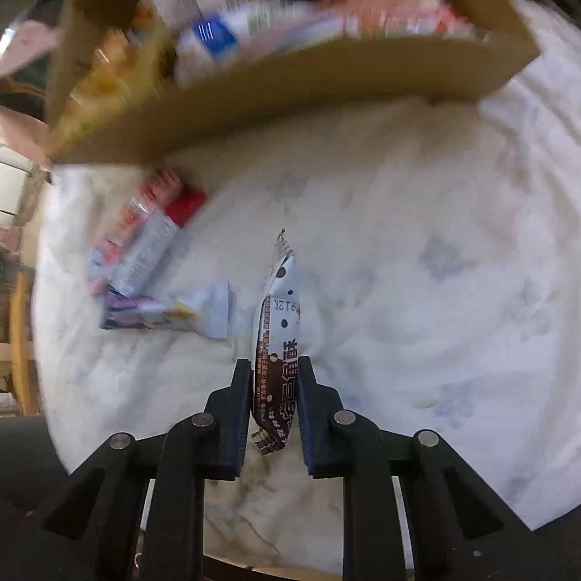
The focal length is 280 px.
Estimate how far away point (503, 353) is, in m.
0.098
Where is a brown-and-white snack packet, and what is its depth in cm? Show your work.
Pixel: (275, 346)
Edge pixels: (253, 341), (297, 343)
Span in pixels = √((297 − 253)² + (343 − 341)²) = 44 px
True span ≈ 1.8 cm
Depth = focal length × true span / span in pixels = 280 × 1.8 / 44 = 11.5 cm
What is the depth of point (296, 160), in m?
0.152
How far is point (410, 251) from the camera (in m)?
0.124
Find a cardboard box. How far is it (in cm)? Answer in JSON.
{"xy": [166, 118], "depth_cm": 11.8}
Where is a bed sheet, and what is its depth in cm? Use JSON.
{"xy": [466, 245], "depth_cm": 11.3}
